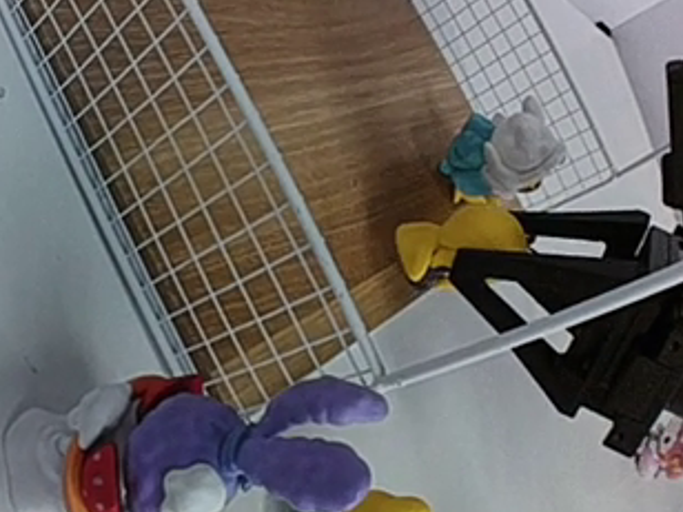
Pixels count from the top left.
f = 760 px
The surface at (x=653, y=165): more than 100 centimetres from the lens or not?
No.
Between the surface at (x=400, y=21) and the surface at (x=41, y=52), which is nearer the lens?
The surface at (x=41, y=52).
If I'm looking through this camera, how far away is the surface at (x=355, y=280)? Round it. Write numbers in words.
Thirty-three centimetres.
Using depth, how far is the surface at (x=520, y=43) from the surface at (x=400, y=21)? Round it. Write numbers in words.
Twenty-one centimetres.
the depth at the surface at (x=313, y=457)? Round it. Write numbers in words.
Fifteen centimetres.
What depth does the camera see the surface at (x=520, y=43) at? Round it. Write numbers in words.
Sixty-three centimetres.
Find the distance between the surface at (x=413, y=506) and the camera. Round it. Write numbers in words.
Twenty-five centimetres.
